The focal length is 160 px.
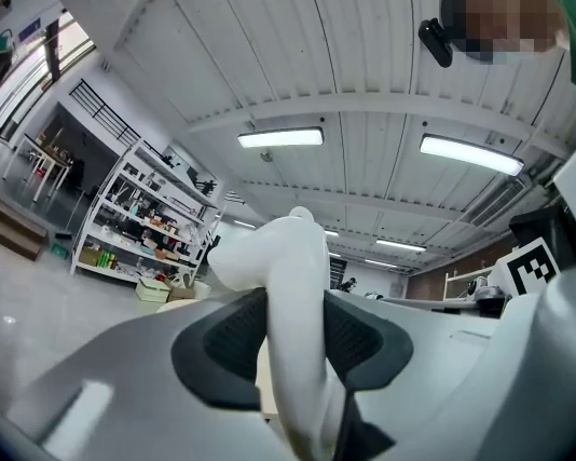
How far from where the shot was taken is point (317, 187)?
3.123 meters

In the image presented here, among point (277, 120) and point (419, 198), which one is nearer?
point (277, 120)

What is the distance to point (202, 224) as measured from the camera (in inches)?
111.57

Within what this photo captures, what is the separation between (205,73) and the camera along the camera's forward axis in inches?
52.46

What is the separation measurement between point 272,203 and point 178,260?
2.943m

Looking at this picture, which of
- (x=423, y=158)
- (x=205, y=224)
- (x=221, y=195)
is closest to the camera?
(x=423, y=158)

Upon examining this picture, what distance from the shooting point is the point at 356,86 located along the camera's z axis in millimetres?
1132

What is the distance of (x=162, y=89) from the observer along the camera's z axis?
160.5cm

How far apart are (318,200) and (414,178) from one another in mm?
1744

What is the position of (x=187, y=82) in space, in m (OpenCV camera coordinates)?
(-1.431, -2.022, 1.479)

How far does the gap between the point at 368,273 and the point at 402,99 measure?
623.8 centimetres

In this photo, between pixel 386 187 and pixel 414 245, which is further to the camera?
pixel 414 245

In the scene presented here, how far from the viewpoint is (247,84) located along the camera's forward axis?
142.6 centimetres

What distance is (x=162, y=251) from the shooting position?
2.249 m

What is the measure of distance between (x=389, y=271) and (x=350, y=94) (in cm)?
657.8

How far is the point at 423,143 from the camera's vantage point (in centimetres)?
107.8

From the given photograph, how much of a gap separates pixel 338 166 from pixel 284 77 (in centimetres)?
151.0

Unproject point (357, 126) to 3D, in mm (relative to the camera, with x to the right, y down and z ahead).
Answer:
(824, -1193, 1572)

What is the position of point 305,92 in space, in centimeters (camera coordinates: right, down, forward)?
(19.6, -147.2, 136.3)

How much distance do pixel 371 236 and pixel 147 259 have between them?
5382 mm

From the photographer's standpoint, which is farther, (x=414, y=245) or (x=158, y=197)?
(x=414, y=245)

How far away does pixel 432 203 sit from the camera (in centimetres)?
225.3

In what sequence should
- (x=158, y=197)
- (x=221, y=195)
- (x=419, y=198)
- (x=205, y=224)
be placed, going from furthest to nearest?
1. (x=221, y=195)
2. (x=205, y=224)
3. (x=419, y=198)
4. (x=158, y=197)
